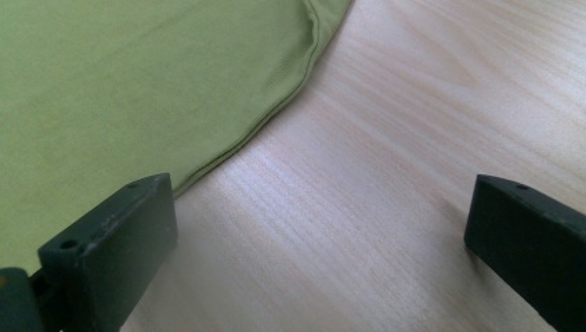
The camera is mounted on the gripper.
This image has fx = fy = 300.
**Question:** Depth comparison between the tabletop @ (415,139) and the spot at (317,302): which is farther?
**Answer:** The tabletop @ (415,139)

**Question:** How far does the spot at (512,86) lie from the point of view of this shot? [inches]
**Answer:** 5.0 inches

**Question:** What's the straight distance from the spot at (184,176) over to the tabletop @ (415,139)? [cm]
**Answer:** 8.6 centimetres

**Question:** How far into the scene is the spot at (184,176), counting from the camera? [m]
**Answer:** 0.106 metres

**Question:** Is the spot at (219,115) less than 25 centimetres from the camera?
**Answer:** Yes

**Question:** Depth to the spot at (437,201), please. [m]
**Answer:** 0.103 metres

